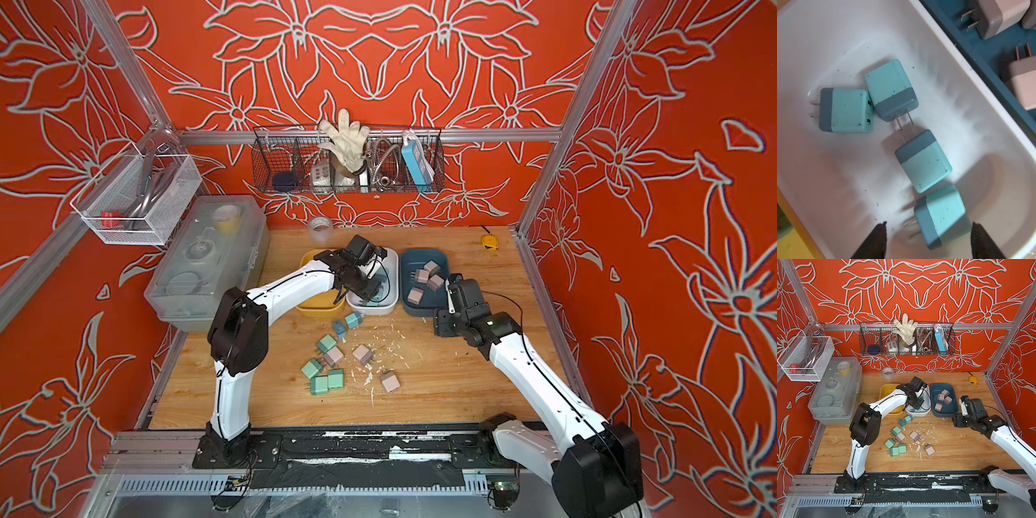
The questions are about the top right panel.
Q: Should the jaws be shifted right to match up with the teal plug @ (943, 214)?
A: yes
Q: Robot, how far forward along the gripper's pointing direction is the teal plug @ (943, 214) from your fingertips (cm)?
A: Roughly 4.3 centimetres.
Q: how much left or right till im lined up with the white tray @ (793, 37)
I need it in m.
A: Close to 0.117 metres to the left.
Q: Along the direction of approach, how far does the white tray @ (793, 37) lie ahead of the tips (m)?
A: Still 0.102 metres.
